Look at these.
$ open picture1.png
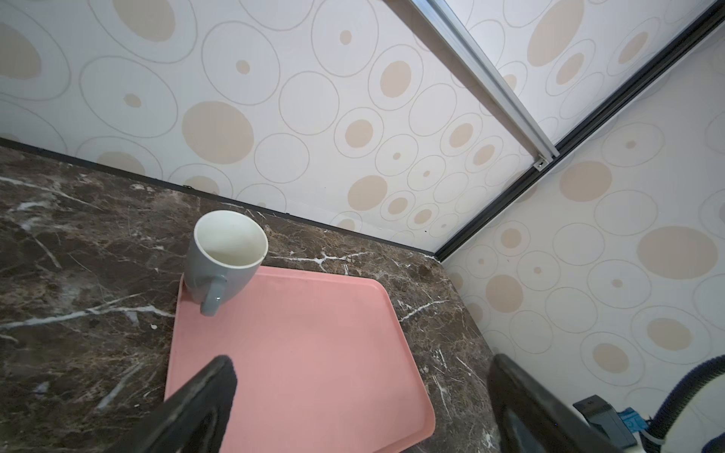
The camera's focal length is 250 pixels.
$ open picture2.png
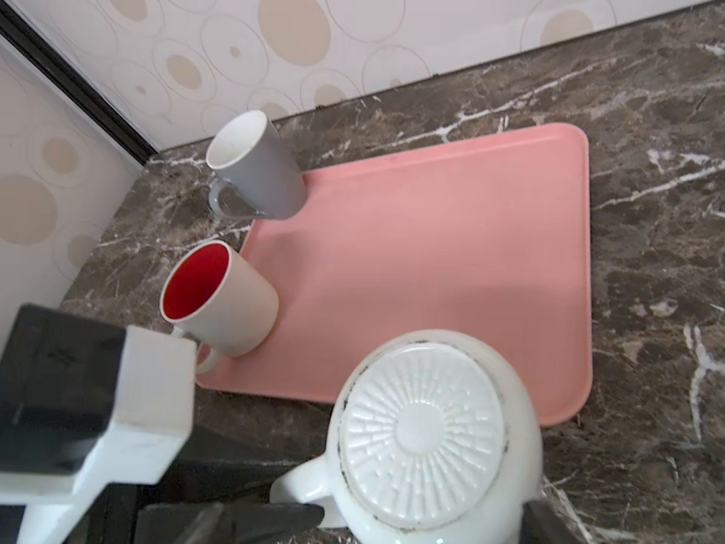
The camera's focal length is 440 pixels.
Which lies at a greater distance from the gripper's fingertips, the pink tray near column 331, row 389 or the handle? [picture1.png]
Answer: pink tray
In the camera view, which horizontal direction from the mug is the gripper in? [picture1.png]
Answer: right
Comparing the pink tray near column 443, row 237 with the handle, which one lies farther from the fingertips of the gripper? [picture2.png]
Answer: pink tray
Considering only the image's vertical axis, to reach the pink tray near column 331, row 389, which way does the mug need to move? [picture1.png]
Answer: down
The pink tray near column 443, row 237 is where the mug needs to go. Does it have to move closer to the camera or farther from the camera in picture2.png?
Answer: farther
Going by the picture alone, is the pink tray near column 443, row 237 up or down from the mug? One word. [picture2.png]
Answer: up
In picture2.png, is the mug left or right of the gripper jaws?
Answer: right
